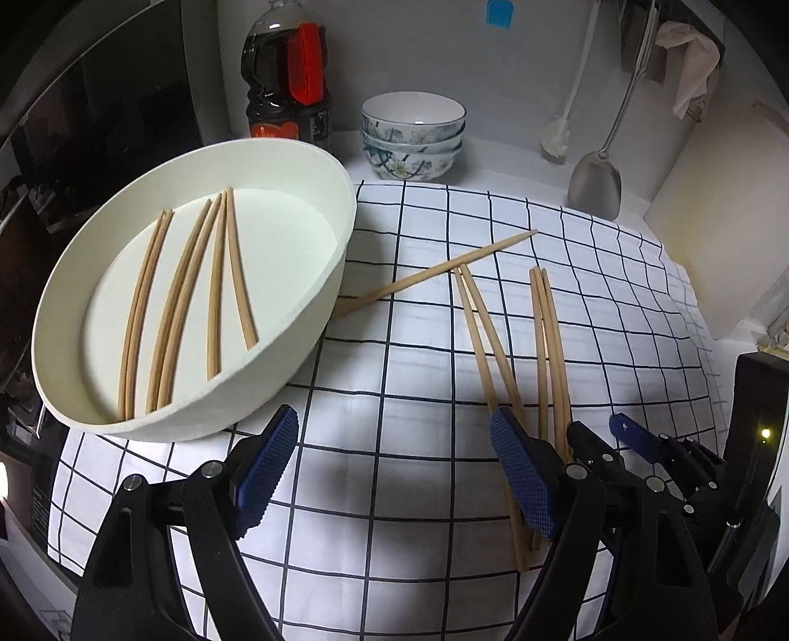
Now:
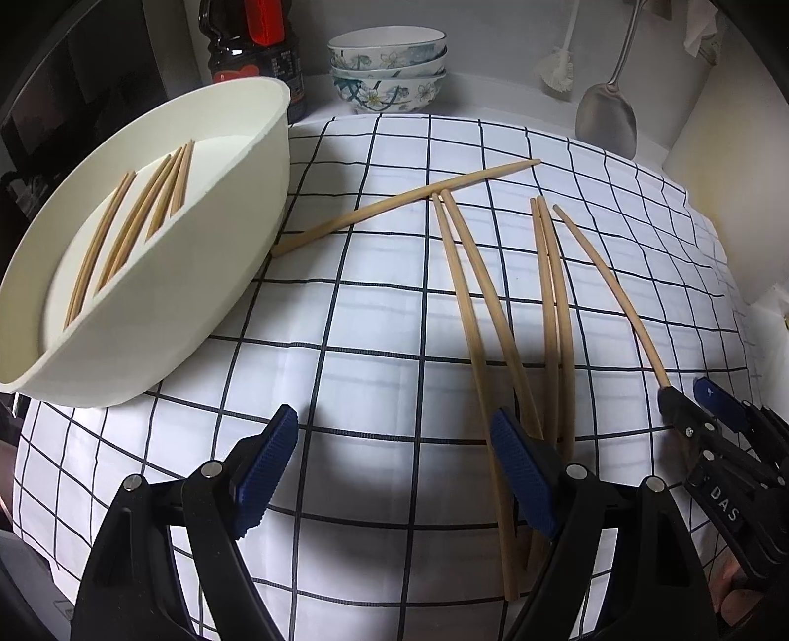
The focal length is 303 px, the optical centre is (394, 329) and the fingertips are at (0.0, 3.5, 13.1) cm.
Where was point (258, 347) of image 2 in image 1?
[329, 394]
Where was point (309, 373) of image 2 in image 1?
[372, 415]
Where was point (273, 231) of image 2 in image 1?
[336, 300]
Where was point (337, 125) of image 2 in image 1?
[368, 191]
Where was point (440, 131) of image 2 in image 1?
[456, 204]
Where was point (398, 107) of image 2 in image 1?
[421, 177]
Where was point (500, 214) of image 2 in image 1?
[506, 284]
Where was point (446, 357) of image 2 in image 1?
[471, 401]
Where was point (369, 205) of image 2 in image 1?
[406, 278]
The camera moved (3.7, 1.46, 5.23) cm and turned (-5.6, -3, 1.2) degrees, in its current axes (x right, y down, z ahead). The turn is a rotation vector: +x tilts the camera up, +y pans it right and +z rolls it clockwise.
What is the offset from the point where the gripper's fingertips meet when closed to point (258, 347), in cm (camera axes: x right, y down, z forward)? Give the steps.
Same point in image 1: (329, 394)
Lens distortion: too large to triangulate
Estimated depth ≈ 14.3 cm
Right of the camera ≈ -6.9 cm
Down from the camera ≈ 0.9 cm
Offset = (right, down, depth) - fingertips = (-6.9, 0.9, 14.3) - (0.0, 3.5, 13.1) = (-6.9, -2.6, 1.2) cm
Would closing now pinch that exact spot? no
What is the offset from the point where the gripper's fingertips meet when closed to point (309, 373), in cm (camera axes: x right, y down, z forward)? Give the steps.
Same point in image 1: (372, 415)
Lens distortion: small
Without the rotation = (372, 415) rotated by (5.6, 3, -1.2) degrees = (390, 384)
Shift in x = 390 - 309 = 81 px
Pixels from centre = 390 - 394 = -4 px
Depth = (focal length × move right - pixels from centre × move ahead) / shift = (303 × 3.7 - (-4) × 5.23) / 81 = (1121.1 - (-20.92)) / 81 = 1142.02 / 81 = 14.1 cm
Right of the camera ≈ -4.1 cm
Down from the camera ≈ 2.1 cm
Offset = (right, down, depth) - fingertips = (-4.1, 2.1, 14.1) - (0.0, 3.5, 13.1) = (-4.1, -1.4, 1.0) cm
Would closing now pinch that exact spot? maybe
